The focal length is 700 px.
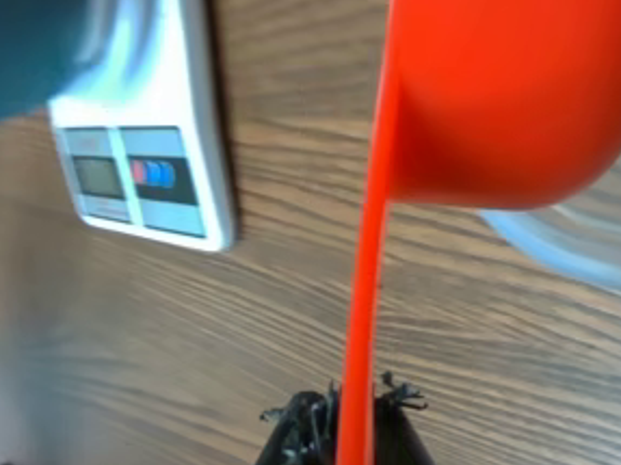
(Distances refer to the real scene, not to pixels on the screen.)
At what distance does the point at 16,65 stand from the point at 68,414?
0.37 meters

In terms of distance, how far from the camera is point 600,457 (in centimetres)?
21.8

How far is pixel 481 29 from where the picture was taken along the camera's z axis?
0.09 m

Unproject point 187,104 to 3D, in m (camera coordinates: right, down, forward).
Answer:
(-0.054, -0.057, 0.314)

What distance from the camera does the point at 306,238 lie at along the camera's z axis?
30.5 cm

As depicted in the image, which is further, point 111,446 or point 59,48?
point 111,446

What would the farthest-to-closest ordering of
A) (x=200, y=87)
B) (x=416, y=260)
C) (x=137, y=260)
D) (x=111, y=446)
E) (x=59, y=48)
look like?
(x=111, y=446)
(x=137, y=260)
(x=200, y=87)
(x=59, y=48)
(x=416, y=260)

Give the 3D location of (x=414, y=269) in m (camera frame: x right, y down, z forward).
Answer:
(0.039, 0.013, 0.260)

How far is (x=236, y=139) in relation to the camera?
32.7cm

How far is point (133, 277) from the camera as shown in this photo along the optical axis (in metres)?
0.44

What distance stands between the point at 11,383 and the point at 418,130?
0.67 meters

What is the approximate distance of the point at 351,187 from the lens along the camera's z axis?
0.908 feet

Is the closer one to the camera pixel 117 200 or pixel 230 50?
pixel 230 50

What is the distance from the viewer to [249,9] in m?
0.30

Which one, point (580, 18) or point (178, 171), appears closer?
point (580, 18)

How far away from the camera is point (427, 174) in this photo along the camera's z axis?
3.96 inches

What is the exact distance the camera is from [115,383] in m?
0.50

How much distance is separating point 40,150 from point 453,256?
1.216 ft

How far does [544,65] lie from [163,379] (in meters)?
0.39

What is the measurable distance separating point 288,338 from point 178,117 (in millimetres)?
113

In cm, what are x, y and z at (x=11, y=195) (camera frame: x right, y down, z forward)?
(-23.7, -3.1, 57.8)

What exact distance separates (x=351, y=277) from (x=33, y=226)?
1.159 ft

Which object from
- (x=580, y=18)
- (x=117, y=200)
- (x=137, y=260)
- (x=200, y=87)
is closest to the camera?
(x=580, y=18)
